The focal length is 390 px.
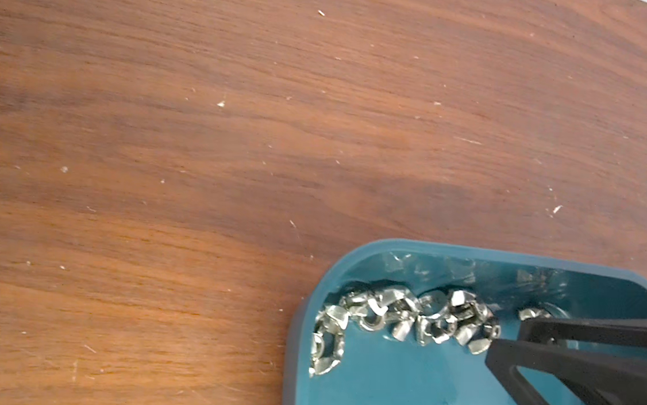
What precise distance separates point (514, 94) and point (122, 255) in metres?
0.31

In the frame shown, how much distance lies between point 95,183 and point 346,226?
14.6cm

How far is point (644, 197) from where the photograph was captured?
37.5 centimetres

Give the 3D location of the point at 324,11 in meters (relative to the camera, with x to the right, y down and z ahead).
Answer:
(-0.001, -0.115, 0.289)

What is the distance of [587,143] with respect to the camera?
0.36 m

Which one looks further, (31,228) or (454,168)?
(454,168)

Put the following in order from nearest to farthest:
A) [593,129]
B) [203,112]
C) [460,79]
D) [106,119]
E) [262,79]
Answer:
1. [106,119]
2. [203,112]
3. [262,79]
4. [460,79]
5. [593,129]

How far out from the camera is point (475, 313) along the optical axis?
0.817ft

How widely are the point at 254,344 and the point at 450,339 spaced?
0.13 m

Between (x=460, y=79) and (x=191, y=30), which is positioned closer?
(x=191, y=30)

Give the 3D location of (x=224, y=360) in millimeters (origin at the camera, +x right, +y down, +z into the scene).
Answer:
(-55, 82, 201)

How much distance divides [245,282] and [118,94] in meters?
0.12

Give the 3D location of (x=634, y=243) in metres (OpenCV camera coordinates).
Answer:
(0.269, 0.036, 0.356)

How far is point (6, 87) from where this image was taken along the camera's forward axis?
20.0 cm

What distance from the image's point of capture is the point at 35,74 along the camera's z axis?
20.8 cm

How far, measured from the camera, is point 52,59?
213mm

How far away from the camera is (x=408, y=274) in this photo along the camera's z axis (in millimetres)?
223

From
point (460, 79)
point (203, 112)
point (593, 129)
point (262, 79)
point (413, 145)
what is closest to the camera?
point (203, 112)

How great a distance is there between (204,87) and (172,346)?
0.467ft

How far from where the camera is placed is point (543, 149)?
33.8 centimetres

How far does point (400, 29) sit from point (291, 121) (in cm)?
11.4

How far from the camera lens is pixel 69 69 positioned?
215mm

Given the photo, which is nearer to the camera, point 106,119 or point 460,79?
point 106,119
